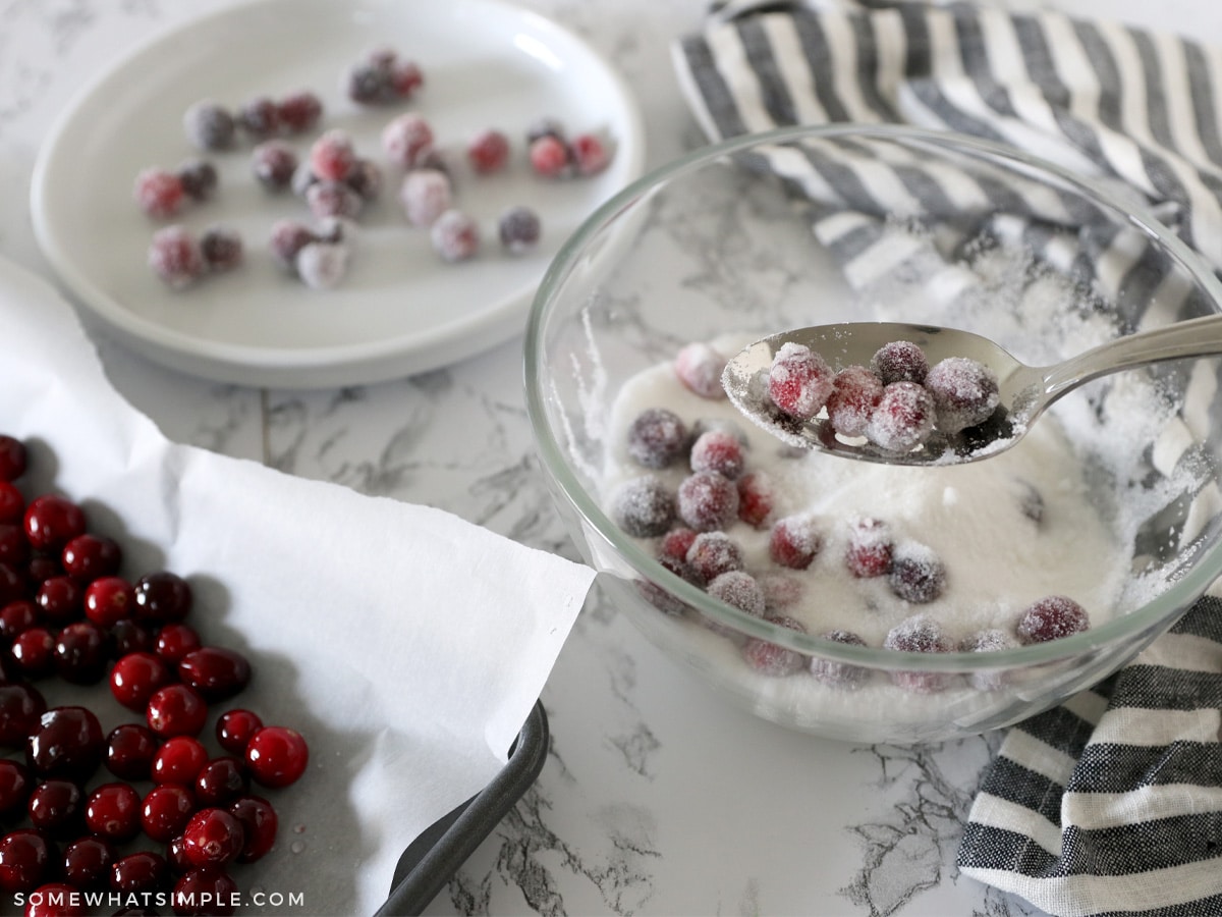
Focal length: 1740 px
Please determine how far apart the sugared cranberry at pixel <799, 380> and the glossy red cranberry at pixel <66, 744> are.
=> about 0.168m
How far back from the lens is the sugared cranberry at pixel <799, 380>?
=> about 0.355m
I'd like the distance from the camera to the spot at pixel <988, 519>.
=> about 0.380m
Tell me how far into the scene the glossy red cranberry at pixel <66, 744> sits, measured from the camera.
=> about 0.357m
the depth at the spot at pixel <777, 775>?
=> about 0.367m
